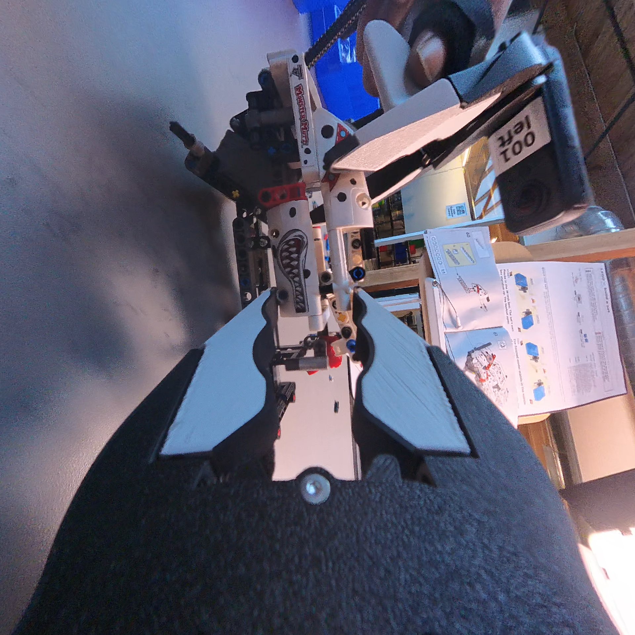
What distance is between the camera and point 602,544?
46.5cm

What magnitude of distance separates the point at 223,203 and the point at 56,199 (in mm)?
101

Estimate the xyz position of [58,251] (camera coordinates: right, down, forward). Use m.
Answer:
(-0.089, -0.023, 0.092)

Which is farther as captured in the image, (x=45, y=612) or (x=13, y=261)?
(x=13, y=261)

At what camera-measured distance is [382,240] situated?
419.7 centimetres

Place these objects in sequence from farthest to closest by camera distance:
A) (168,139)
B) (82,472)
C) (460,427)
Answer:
(168,139)
(82,472)
(460,427)

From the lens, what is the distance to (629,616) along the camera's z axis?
412 mm

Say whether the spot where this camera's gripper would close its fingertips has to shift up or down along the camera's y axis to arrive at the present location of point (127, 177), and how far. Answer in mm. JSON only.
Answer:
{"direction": "up", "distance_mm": 48}

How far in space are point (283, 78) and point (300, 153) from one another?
0.04 metres

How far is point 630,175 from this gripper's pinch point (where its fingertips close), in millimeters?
4882

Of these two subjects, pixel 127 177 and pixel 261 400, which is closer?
pixel 261 400

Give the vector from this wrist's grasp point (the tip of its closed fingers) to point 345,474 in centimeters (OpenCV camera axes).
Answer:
(4.1, 24.5, 23.7)

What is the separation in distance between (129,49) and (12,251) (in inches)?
4.59

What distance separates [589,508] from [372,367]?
0.69m

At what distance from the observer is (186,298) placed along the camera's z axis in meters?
0.14

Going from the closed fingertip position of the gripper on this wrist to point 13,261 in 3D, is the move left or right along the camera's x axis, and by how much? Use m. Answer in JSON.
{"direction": "left", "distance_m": 0.093}

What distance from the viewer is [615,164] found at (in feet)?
10.49

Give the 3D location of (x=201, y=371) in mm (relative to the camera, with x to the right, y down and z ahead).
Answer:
(-36, 17, 83)

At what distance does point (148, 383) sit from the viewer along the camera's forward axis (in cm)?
11.8

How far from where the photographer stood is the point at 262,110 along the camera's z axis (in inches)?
5.29

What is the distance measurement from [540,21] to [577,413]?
5.34 m

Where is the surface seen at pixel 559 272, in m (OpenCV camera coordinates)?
(0.486, -0.091, 0.534)

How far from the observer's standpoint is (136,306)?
4.59 inches

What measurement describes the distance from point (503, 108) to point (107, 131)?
0.21m

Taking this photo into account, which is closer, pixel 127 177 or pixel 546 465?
pixel 127 177

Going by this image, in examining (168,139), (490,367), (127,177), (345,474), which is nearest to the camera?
(127,177)

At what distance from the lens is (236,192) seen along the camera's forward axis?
0.14 metres
